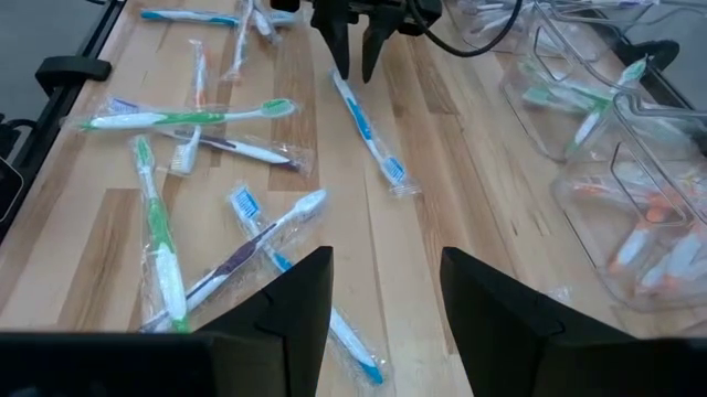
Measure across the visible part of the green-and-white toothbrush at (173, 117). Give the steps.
Actual size ~ 19.8 cm
Opposite edges: (82, 127), (295, 106)
Size in pixels = sqrt((295 - 82)**2 + (127 - 106)**2) = 214 px
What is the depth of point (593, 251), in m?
0.335
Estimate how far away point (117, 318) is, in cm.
23.8
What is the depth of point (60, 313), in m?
0.235
